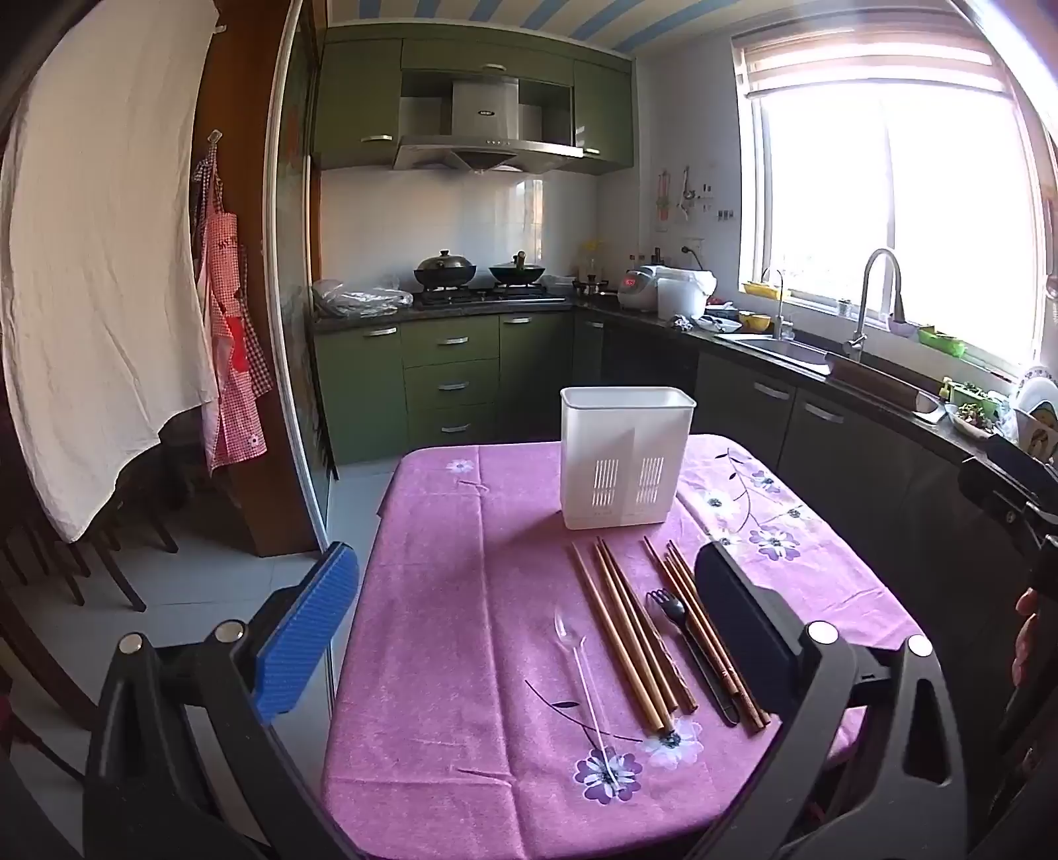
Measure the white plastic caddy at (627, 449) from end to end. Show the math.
True size ≈ 16.7 cm
Edges: (626, 526), (628, 386)
Size in pixels = √((628 - 626)² + (526 - 386)²) = 140 px
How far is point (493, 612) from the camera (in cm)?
35.8
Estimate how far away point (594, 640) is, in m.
0.326
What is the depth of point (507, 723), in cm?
25.0
